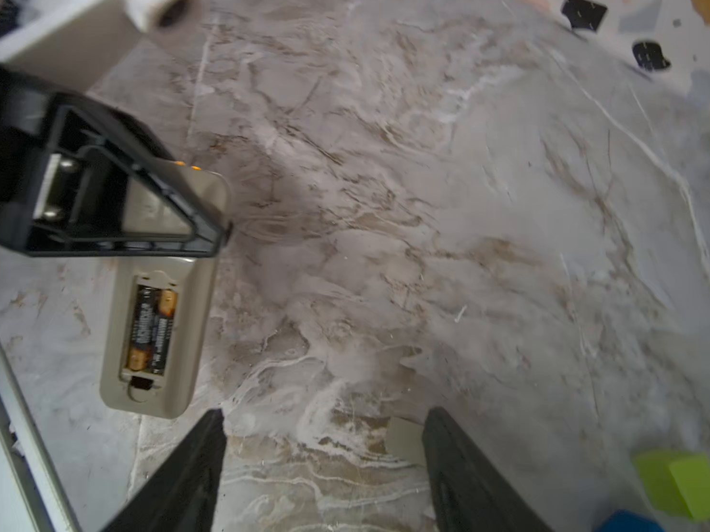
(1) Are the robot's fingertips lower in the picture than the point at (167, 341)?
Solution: yes
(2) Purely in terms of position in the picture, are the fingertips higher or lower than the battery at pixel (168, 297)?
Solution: lower
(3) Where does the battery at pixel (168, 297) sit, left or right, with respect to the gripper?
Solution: left
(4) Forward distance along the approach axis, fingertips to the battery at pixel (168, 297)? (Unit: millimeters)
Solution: 77
